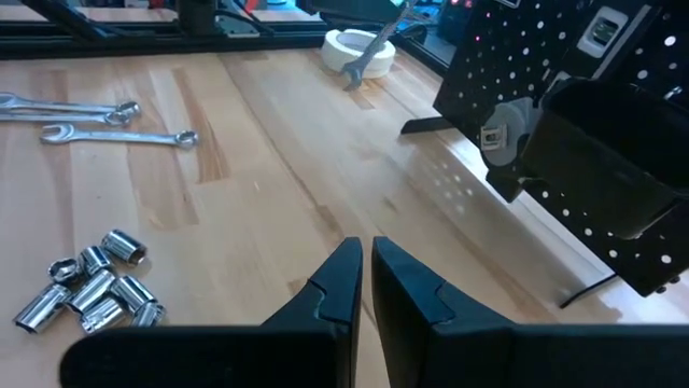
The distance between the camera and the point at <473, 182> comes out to 40.1 cm.
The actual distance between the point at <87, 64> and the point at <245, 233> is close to 34.6 cm.
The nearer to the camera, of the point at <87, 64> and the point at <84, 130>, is the point at <84, 130>.
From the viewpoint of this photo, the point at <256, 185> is 33.4 cm away.
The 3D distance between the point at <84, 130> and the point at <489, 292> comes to 41.1 cm.
